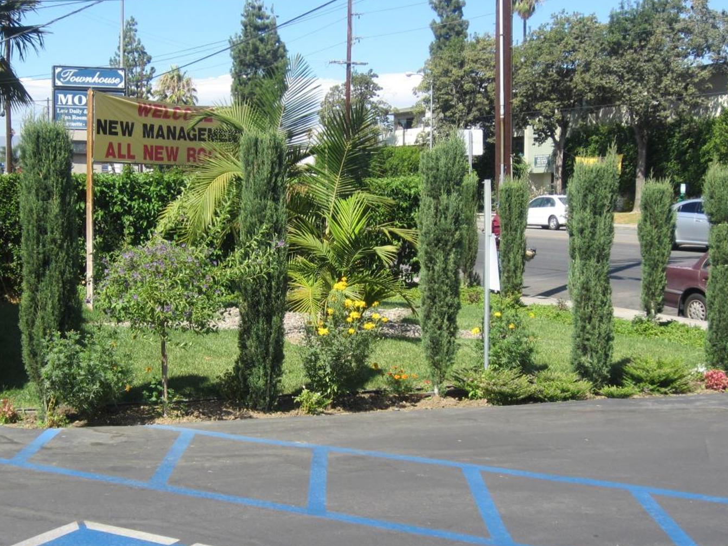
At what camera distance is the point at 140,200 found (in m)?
15.2

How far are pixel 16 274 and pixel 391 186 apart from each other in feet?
22.8

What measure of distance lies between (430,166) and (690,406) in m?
4.09

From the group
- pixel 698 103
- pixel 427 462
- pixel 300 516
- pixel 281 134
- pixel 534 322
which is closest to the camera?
pixel 300 516

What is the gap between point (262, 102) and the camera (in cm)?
1253

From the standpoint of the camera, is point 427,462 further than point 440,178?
No

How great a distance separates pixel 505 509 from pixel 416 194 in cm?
1133

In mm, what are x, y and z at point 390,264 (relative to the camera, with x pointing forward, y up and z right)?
(12732, 105, 351)

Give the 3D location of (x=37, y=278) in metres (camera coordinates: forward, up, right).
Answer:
(9.46, -0.06, -3.29)

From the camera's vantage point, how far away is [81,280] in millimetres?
10091

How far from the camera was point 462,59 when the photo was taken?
5160 centimetres

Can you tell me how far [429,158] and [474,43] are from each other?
43887 mm

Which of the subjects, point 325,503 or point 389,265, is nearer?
point 325,503

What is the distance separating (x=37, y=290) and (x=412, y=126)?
62.8m

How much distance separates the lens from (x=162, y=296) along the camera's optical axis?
9.20 m

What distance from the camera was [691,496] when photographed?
7.62 m

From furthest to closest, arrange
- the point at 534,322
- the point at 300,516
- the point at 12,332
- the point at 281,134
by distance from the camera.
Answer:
the point at 534,322 > the point at 12,332 > the point at 281,134 > the point at 300,516

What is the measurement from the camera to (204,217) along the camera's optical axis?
40.4ft

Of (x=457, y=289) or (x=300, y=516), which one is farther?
(x=457, y=289)

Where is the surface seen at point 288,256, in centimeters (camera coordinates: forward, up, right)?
(1257, 22, -99)

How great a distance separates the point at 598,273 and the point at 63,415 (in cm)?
640

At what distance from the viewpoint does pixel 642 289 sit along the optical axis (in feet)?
56.9

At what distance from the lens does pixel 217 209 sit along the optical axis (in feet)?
41.1
